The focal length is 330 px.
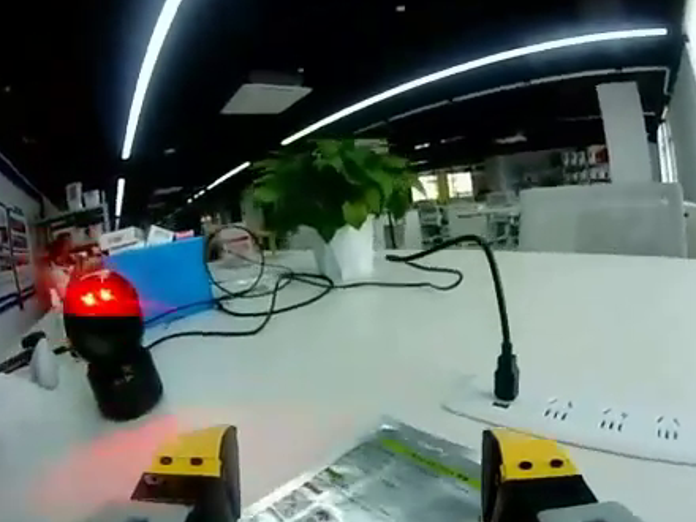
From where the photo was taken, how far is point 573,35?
7.520 feet

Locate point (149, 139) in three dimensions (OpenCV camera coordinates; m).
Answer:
(-3.194, -1.937, 4.432)

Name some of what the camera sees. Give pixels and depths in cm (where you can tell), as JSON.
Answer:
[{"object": "potted plant", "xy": [336, 200], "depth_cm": 65.8}, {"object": "dark scanner", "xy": [111, 342], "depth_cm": 25.3}, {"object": "black cable", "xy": [500, 298]}, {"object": "blue box", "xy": [173, 276], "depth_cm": 59.0}, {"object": "white power strip", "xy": [624, 426], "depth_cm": 13.9}, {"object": "white desk", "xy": [639, 326], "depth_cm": 24.8}]

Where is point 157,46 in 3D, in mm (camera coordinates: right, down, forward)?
(-1618, -1779, 2029)

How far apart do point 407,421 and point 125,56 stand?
3.66 metres

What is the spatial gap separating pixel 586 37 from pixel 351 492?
4010 mm

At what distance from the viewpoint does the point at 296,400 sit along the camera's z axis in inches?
10.50

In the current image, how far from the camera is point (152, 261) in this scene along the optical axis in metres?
0.56

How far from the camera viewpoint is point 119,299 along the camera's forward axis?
265mm

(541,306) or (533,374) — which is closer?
(533,374)

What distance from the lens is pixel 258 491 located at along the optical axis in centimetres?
16.1

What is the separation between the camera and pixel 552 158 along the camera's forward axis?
4362 mm

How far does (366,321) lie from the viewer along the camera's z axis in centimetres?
44.1

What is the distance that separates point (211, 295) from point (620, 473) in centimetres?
68.8

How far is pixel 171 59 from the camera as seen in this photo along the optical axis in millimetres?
2619

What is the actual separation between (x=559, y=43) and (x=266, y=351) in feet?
12.93

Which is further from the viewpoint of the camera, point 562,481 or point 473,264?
point 473,264

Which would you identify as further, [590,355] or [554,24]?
[554,24]
